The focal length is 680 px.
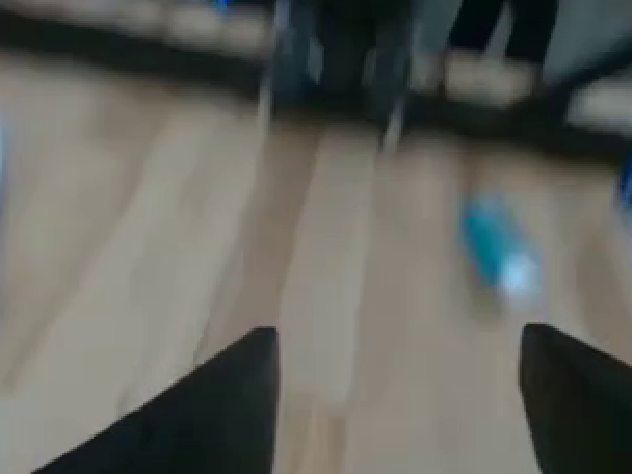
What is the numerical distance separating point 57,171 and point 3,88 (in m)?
0.126

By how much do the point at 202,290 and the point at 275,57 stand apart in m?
0.262

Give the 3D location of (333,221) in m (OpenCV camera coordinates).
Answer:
(0.012, -0.010, 0.450)

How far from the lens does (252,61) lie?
599 mm

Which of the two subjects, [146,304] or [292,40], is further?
[292,40]

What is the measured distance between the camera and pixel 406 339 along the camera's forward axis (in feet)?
1.217

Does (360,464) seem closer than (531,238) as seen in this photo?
Yes

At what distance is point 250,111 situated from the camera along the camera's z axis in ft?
1.824

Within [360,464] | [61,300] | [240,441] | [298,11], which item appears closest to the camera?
[240,441]

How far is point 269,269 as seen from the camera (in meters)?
0.404

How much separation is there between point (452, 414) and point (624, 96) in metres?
0.444

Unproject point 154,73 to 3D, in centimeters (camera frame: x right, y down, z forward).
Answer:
(-13.3, -13.6, 56.5)

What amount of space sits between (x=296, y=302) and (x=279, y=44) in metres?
0.272

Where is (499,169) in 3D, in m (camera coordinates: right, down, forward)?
(0.150, -0.055, 0.540)

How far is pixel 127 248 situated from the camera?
400mm

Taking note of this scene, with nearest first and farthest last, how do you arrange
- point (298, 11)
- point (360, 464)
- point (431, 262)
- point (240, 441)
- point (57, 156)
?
point (240, 441), point (360, 464), point (431, 262), point (57, 156), point (298, 11)

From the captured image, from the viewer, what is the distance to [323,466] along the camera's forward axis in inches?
11.87

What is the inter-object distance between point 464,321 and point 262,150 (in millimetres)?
209

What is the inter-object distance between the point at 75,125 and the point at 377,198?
0.743 feet

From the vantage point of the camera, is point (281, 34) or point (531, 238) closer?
point (531, 238)

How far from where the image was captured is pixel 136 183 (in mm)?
453

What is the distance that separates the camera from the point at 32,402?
1.010 feet

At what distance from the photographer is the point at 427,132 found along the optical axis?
0.561 metres
